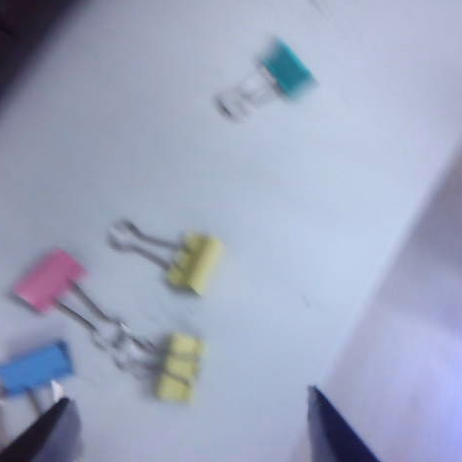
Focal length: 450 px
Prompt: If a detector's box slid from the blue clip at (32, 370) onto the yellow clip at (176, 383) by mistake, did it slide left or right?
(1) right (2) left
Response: 1

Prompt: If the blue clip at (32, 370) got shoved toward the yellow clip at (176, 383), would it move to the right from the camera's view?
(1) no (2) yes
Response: 2

